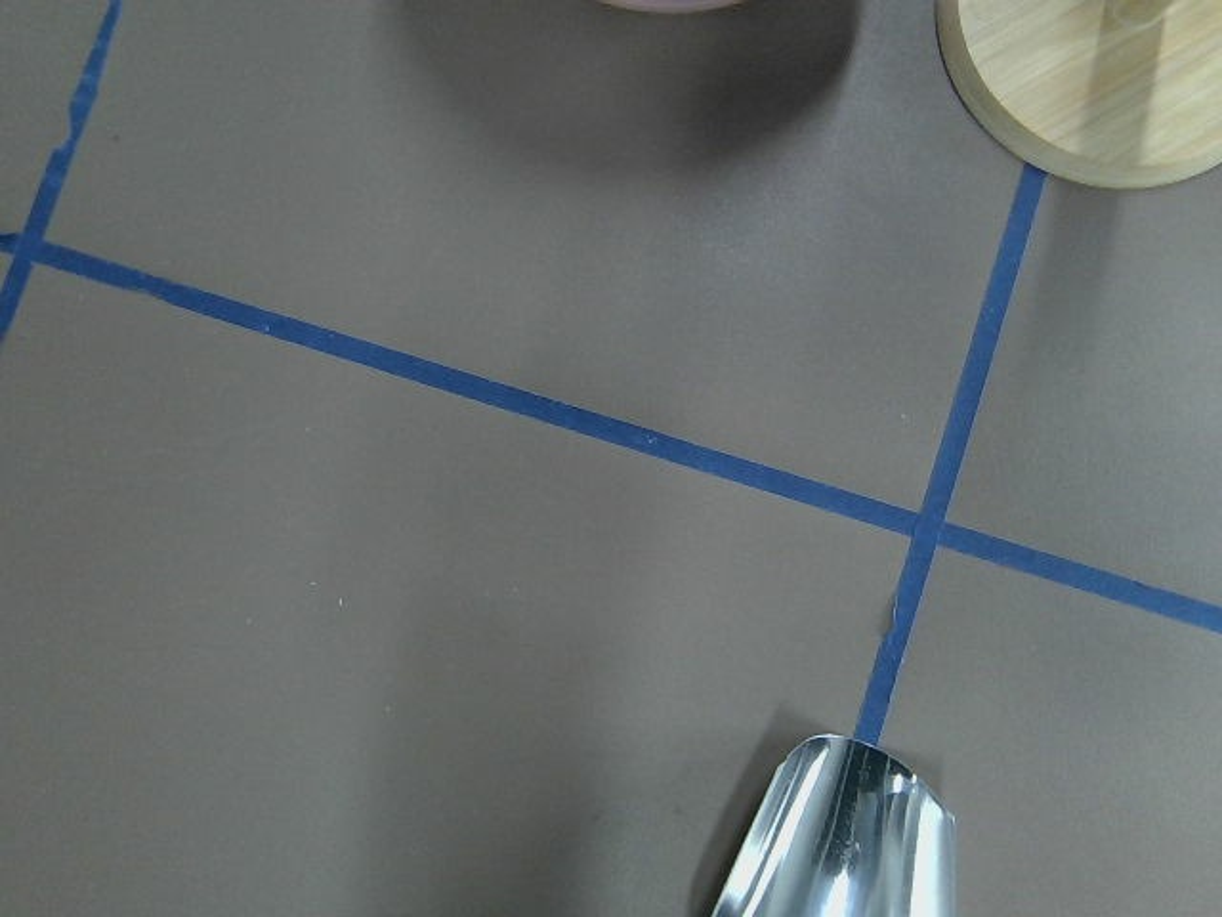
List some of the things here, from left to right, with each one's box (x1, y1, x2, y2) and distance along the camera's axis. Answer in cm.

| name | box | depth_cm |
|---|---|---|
| shiny metal cup | [712, 736, 955, 917] | 33.1 |
| round wooden lid | [938, 0, 1222, 187] | 35.6 |

